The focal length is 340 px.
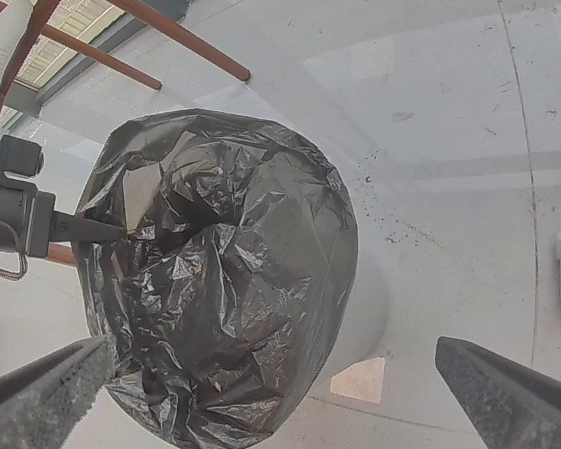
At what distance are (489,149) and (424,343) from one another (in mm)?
247

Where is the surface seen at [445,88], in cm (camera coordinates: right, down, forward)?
(22.7, -17.9, 40.8)

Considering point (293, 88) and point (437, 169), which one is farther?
point (293, 88)

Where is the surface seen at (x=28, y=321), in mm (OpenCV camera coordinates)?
(-987, 409, 1135)

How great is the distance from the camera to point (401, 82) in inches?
17.64

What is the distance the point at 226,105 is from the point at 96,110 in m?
0.72

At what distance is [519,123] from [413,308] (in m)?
0.26

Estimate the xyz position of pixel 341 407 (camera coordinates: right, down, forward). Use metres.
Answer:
(0.080, 0.244, 0.423)

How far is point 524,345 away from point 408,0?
0.52 metres

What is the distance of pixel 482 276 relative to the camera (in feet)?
1.16

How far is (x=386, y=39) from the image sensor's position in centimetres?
47.0

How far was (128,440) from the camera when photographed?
672 millimetres

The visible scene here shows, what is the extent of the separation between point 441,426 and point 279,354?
11.11 inches

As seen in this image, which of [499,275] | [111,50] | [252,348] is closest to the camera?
[252,348]

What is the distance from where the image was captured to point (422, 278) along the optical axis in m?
0.40

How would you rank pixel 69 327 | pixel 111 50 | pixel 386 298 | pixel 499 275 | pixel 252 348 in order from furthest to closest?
1. pixel 111 50
2. pixel 69 327
3. pixel 386 298
4. pixel 499 275
5. pixel 252 348

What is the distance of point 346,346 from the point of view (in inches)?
16.94

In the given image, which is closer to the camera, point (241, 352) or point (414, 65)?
point (241, 352)

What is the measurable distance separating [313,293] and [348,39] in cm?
47.2

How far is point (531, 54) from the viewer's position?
341 mm

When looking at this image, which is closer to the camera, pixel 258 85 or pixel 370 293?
pixel 370 293

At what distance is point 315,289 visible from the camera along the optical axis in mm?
218

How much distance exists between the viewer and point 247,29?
2.217 feet
